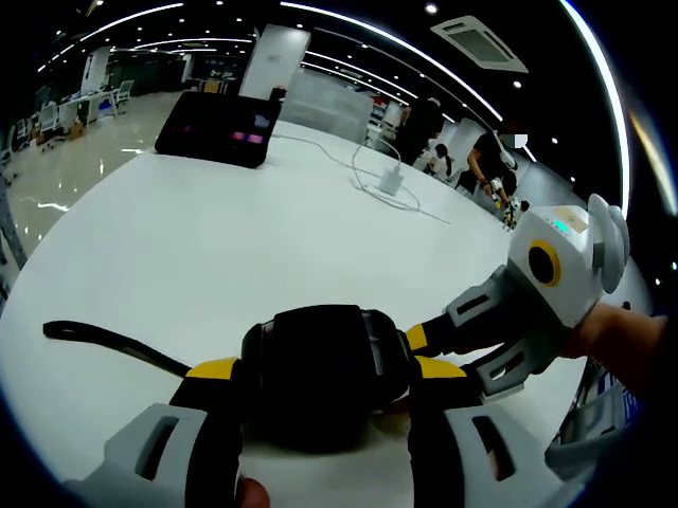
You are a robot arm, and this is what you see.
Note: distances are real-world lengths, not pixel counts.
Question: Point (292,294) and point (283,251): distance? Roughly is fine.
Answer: approx 0.06 metres

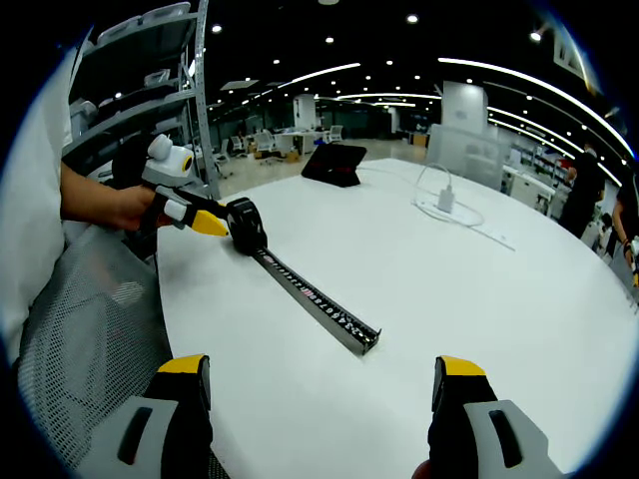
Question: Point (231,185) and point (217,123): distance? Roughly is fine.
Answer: approx 3.06 metres

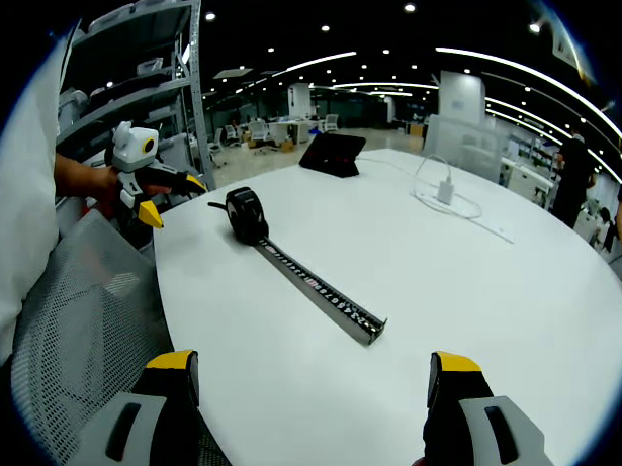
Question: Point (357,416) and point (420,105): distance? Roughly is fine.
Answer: approx 6.39 metres

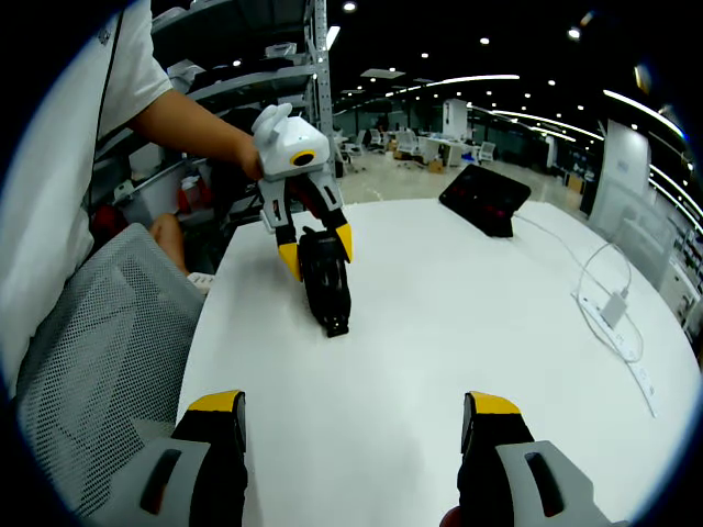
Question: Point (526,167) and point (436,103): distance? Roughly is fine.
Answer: approx 2.69 metres

